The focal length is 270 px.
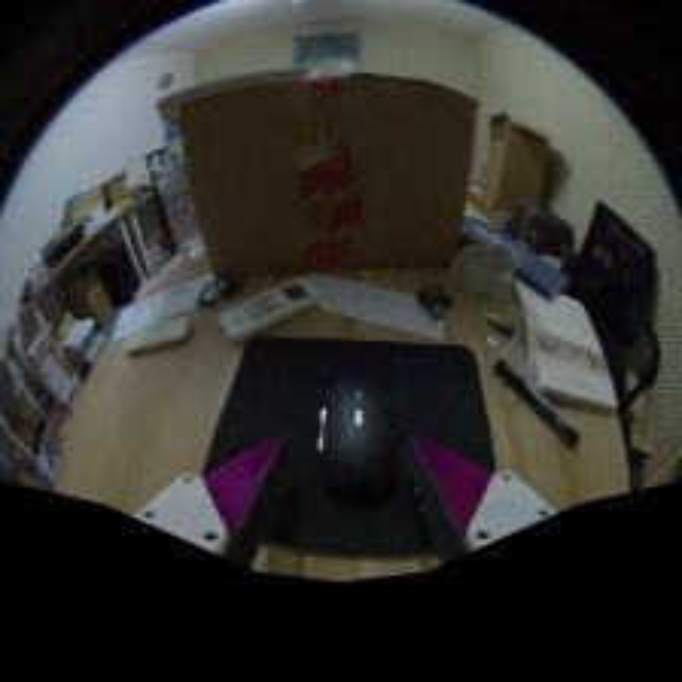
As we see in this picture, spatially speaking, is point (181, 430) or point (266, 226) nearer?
point (181, 430)

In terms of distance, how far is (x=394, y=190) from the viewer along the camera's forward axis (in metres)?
0.316

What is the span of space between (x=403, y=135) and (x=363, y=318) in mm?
250

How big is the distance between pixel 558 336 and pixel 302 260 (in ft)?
1.312

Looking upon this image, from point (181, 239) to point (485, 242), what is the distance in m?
0.602

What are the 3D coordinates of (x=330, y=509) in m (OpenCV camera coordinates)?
(-0.009, 0.130, 0.174)

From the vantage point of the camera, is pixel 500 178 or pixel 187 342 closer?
pixel 187 342

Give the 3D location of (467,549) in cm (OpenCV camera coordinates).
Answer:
(3.9, 6.5, 5.5)

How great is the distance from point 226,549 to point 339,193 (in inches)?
14.47

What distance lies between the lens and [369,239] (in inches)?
14.63

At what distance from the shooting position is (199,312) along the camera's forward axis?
35.2cm

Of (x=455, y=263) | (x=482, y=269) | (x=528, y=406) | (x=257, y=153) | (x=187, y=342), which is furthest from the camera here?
(x=455, y=263)

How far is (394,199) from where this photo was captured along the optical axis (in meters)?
0.326

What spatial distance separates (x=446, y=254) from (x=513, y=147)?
5.604 feet

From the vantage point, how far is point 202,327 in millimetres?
328

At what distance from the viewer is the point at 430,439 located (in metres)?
0.212

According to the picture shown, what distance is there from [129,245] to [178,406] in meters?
2.185

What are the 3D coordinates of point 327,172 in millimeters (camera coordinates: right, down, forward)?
(-18, -215, 291)

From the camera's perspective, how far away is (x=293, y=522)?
0.166 m

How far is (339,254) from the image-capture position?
15.28 inches

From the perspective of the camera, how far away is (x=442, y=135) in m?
0.254

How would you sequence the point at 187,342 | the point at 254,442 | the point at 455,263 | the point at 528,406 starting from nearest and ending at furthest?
the point at 254,442, the point at 528,406, the point at 187,342, the point at 455,263

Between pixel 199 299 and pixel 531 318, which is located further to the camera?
pixel 199 299
